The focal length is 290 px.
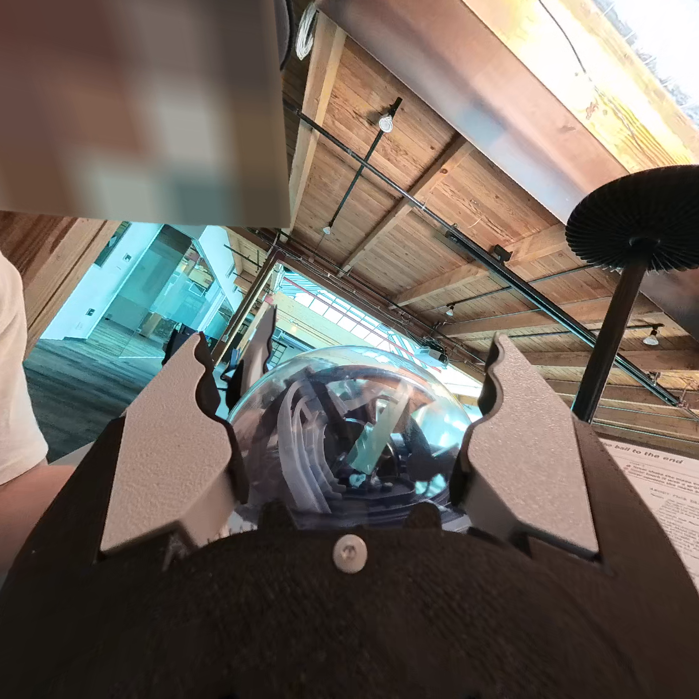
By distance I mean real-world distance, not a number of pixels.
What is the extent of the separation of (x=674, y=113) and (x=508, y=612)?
2259 millimetres

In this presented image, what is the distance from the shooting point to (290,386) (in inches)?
5.83

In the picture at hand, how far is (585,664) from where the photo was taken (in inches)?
1.53

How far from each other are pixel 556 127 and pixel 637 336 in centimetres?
339.0

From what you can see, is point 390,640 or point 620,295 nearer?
point 390,640

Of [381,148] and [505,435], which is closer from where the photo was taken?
[505,435]

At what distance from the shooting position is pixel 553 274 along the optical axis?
340.0 centimetres

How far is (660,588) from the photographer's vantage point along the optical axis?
0.049 meters

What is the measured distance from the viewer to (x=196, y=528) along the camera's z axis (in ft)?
0.200

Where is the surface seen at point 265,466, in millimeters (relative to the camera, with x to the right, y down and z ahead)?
(-37, 51, 129)

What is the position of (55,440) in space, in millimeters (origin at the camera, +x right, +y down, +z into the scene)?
(-1902, 590, 1897)

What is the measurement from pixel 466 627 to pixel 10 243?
3.488ft

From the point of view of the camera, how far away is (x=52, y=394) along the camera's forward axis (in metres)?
2.506

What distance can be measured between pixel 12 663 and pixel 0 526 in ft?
1.527

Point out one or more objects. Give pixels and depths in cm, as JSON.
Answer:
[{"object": "printed sheet", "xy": [666, 492], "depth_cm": 35.7}, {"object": "maze ball", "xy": [348, 427], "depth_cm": 13.7}]

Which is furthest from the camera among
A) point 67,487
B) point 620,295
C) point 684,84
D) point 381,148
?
point 381,148

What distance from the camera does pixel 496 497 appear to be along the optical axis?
6.2cm

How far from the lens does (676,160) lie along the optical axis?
4.873 ft
